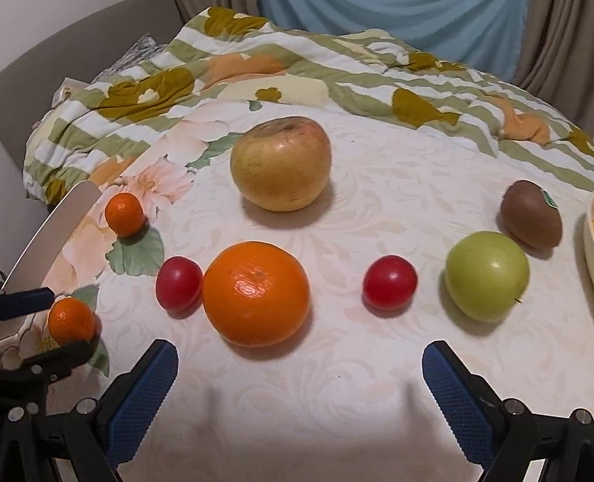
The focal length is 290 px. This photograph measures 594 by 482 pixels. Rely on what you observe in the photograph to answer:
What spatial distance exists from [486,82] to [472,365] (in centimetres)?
105.0

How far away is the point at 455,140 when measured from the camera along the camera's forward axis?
478 millimetres

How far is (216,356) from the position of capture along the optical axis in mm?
157

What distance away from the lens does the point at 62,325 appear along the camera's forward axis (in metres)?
0.14

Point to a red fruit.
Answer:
[179,284]

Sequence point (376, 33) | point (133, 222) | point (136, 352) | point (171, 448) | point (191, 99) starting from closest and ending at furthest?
point (171, 448) < point (136, 352) < point (133, 222) < point (191, 99) < point (376, 33)

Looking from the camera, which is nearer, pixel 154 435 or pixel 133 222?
pixel 154 435

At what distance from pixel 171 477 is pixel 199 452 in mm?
25

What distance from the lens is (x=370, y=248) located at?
195 millimetres

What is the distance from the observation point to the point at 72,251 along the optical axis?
0.21 m

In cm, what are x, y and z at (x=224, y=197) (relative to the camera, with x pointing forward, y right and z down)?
(23.3, -5.9, -3.6)

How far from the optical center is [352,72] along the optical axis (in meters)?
0.73

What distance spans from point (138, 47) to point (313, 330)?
1.45m

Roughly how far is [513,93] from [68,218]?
1.29m

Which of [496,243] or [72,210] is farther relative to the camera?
[72,210]

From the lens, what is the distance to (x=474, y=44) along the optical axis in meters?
0.96

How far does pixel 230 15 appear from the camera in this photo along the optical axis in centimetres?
82.5

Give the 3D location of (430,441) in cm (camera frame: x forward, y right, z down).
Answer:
(11.7, 7.3, 10.6)
